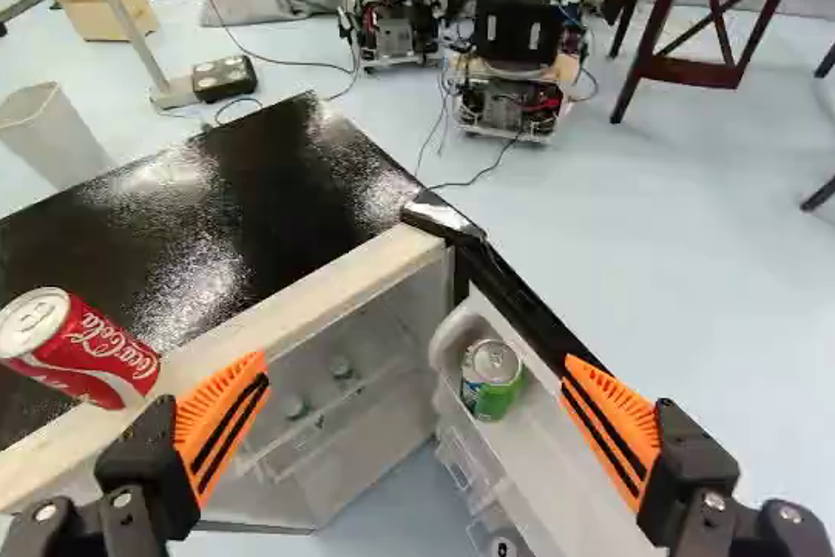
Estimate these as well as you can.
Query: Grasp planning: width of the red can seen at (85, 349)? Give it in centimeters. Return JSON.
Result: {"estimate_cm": 5.9}
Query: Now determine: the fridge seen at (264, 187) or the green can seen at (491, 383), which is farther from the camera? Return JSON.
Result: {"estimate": "fridge"}
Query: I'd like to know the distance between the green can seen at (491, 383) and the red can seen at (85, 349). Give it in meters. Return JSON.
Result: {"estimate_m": 0.324}
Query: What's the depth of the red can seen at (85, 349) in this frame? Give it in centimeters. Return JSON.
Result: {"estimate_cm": 25.3}
